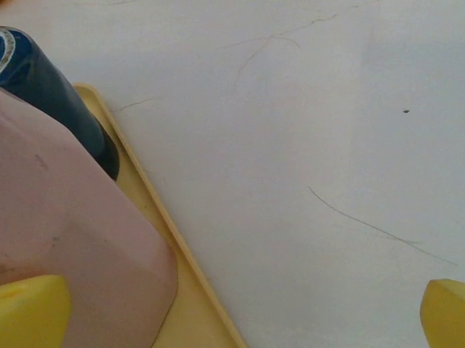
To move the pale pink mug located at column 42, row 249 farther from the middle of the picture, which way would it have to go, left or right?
Left.

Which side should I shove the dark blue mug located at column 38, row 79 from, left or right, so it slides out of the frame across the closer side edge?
Right.

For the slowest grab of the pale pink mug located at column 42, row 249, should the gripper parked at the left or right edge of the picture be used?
Right.

